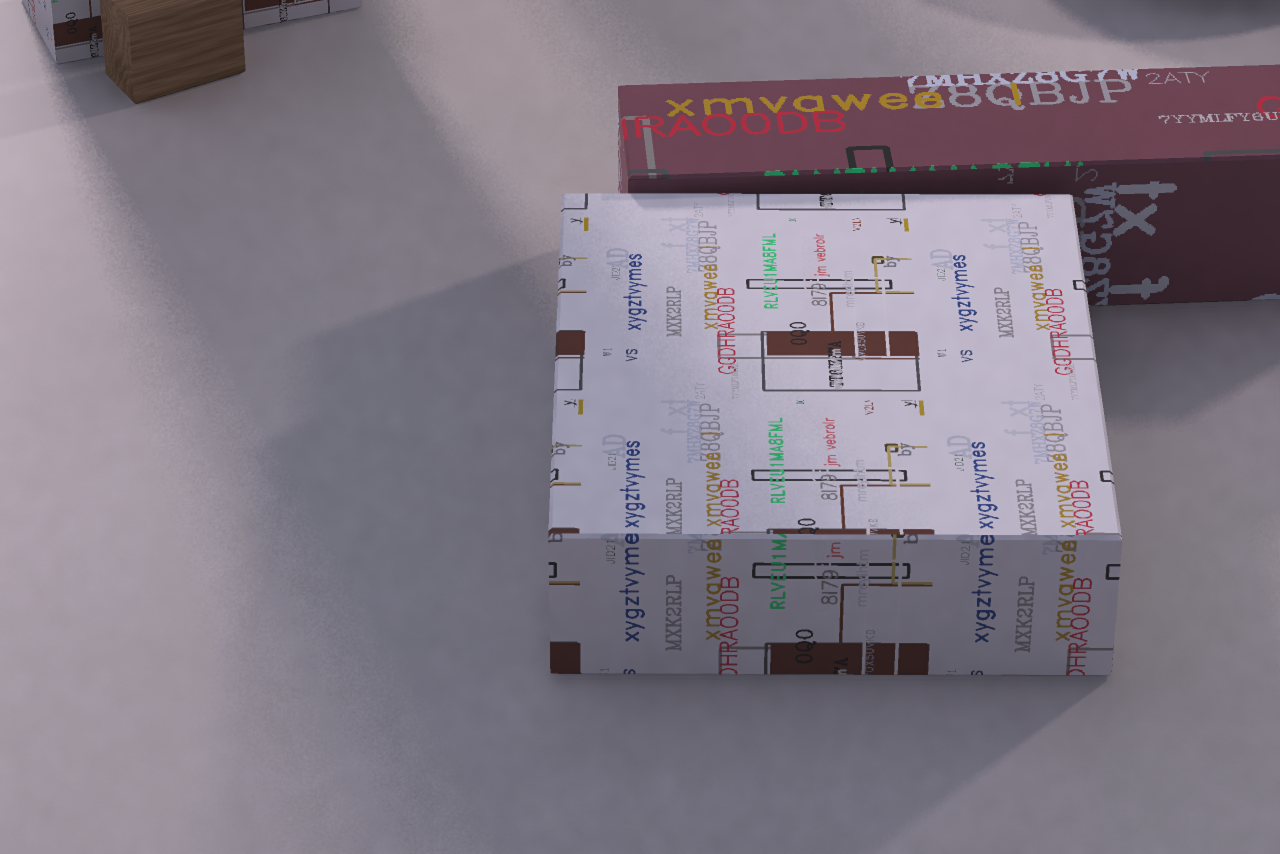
How far into the scene is pixel [1211, 273], counting from the camera? Reply in plain English.
=> Maybe 1082 mm.
How far into the scene is the box at [828, 438], counting from the camera? Reply in plain English.
=> Maybe 971 mm.
How far into the scene is pixel [34, 545], counting from the camera? Reply in plain English.
=> Maybe 1003 mm.
